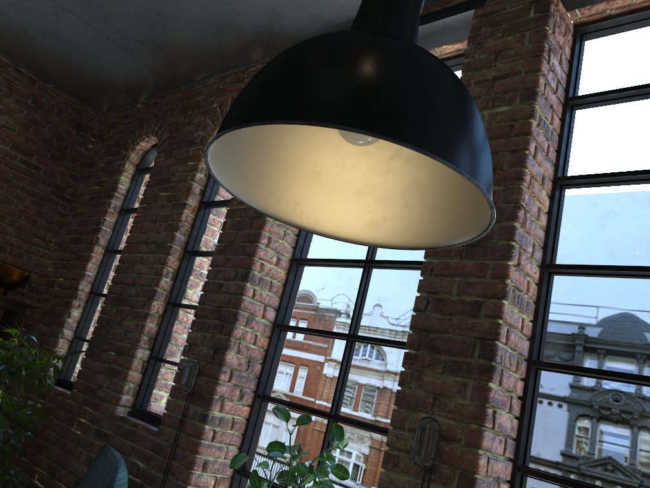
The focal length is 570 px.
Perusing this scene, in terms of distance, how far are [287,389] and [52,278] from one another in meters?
2.30

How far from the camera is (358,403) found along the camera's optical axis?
93.4 inches

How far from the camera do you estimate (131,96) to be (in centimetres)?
412

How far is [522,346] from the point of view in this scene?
6.42 feet

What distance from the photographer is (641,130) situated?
2099mm

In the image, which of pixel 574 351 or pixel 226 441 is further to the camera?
pixel 226 441

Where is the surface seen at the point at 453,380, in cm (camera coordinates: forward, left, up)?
(185, -40, -43)

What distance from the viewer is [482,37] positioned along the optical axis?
2.32 m

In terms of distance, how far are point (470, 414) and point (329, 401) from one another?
2.68 feet

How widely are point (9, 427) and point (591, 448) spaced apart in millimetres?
2687

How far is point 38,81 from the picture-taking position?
4124 millimetres

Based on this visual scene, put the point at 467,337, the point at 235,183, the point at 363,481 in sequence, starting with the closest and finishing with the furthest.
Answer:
the point at 235,183 < the point at 467,337 < the point at 363,481

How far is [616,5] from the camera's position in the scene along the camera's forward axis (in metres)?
2.24

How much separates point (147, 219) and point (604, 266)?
249 cm

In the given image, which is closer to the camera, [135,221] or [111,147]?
[135,221]

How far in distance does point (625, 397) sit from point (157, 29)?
291cm

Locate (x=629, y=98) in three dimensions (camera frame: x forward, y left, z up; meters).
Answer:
(2.17, -1.10, 0.53)

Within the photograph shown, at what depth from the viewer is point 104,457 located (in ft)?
8.06

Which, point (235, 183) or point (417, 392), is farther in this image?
point (417, 392)

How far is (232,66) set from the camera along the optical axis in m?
3.42

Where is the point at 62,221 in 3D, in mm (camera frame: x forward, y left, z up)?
(4262, 2043, 177)

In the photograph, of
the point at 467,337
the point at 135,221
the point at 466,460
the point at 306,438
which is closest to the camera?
the point at 466,460

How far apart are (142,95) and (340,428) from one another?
115 inches
